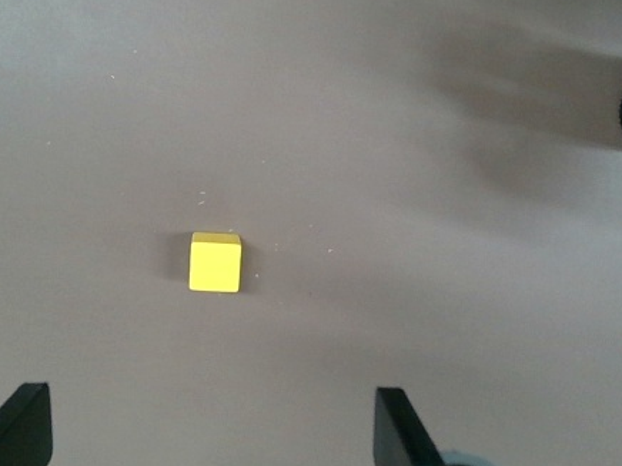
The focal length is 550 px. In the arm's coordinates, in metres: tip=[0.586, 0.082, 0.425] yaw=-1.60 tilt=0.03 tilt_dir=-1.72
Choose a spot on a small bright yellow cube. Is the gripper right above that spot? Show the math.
Small bright yellow cube: at (214, 251)
Spot straight below the gripper: (227, 208)
Gap right in the image ≈ -0.013 m
Gap up in the image ≈ -0.036 m
Image right, in the arm's axes = (cos(yaw), sin(yaw)) = (cos(-1.60), sin(-1.60)) = (-0.029, -1.000)
Image up, in the arm's axes = (-sin(yaw), cos(yaw)) = (1.000, -0.029)
Move = gap right · image right + gap up · image up = -0.013 · (-0.029, -1.000) + (-0.036) · (1.000, -0.029) = (-0.036, 0.014) m
Target = tip + move = (0.586, 0.082) + (-0.036, 0.014) = (0.550, 0.096) m
Distance to move = √((-0.036)² + 0.014²) = 0.039 m
Lined up (within 0.02 m)? 0.039 ≥ 0.02, so no
